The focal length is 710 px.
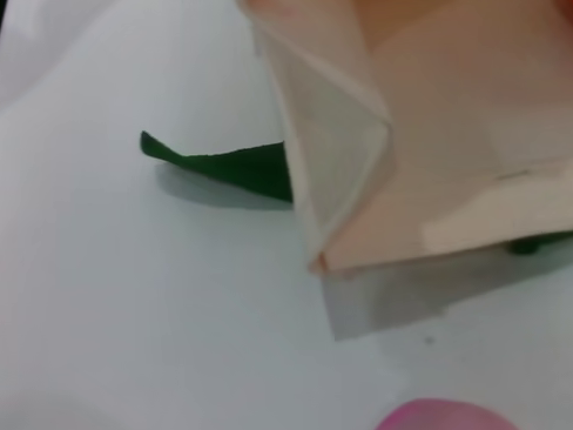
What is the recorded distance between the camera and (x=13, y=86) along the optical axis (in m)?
0.425

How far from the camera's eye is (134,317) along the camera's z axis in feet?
0.959

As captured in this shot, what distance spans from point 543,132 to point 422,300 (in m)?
0.085

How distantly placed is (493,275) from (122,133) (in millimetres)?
205

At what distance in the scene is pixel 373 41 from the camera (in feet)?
1.080

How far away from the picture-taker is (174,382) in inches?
10.56

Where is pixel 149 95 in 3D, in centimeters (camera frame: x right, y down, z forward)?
(-7.4, -6.5, 38.5)

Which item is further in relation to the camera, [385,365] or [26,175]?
[26,175]

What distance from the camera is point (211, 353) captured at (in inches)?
10.69

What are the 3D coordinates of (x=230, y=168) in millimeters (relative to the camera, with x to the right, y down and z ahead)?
(-25, -21, 320)

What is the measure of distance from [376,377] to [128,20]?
11.56 inches

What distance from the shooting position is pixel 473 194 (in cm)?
27.1

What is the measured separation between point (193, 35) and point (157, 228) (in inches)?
5.67

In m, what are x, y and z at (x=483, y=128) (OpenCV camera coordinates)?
(0.080, -0.035, 0.290)

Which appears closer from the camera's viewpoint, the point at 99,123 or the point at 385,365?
the point at 385,365

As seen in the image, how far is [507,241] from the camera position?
261mm

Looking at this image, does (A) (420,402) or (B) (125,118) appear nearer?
(A) (420,402)

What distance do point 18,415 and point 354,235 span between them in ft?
0.480

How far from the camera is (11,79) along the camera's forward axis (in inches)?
16.98

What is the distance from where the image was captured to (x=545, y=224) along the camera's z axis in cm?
25.5

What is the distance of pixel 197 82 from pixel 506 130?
17.0cm
